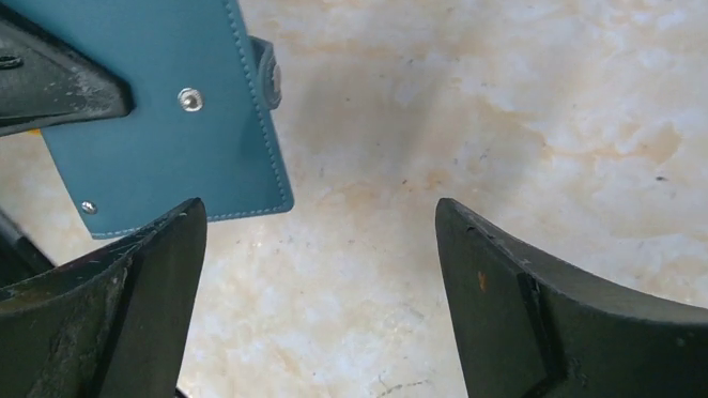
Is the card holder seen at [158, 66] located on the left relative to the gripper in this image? Yes.
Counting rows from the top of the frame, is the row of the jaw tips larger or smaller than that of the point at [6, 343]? The row number is smaller for the jaw tips.
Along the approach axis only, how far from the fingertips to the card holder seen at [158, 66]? That'd be 38 mm.
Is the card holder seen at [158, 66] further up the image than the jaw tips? Yes.
